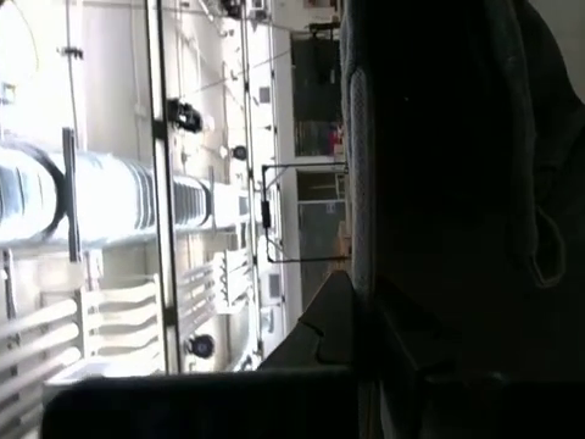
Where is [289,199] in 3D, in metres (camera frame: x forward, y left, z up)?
(4.113, 0.021, 0.207)

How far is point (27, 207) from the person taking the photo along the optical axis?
1.796m

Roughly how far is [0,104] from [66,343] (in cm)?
145.7

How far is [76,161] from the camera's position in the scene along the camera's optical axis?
7.008ft

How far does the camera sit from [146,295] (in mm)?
2811

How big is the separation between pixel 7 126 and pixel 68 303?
111.4 cm

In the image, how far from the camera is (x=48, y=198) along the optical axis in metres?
1.906

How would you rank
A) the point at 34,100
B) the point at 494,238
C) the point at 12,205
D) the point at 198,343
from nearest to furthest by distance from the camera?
the point at 494,238, the point at 12,205, the point at 34,100, the point at 198,343

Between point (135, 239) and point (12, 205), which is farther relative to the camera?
point (135, 239)

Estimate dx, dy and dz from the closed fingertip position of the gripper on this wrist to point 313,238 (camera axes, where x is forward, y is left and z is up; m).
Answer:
(4.001, -0.210, -0.177)

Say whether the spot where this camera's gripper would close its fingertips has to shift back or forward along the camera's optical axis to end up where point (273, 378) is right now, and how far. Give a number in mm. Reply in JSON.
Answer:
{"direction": "back", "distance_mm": 72}

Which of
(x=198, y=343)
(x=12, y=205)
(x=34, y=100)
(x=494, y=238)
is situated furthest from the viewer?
(x=198, y=343)

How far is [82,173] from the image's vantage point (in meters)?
2.146

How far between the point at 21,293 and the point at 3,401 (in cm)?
56.8

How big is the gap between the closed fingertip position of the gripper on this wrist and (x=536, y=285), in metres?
0.070

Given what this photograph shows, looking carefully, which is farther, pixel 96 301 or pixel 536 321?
pixel 96 301

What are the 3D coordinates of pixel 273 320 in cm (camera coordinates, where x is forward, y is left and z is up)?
(425.8, 19.3, -107.9)

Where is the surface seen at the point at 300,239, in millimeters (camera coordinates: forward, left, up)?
(4137, -92, -211)

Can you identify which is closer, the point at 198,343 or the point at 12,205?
the point at 12,205

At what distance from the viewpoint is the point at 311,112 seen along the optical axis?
3.634 m

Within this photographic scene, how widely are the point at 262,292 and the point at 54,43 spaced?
2.765 meters

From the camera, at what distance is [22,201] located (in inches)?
69.64

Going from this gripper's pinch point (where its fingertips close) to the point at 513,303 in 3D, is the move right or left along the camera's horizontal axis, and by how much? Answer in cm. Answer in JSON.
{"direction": "right", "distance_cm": 5.7}

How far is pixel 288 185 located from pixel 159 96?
185.9 centimetres

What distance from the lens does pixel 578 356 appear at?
0.136 meters

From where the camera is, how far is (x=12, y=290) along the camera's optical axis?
2.323 m

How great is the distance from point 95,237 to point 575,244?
247.1 cm
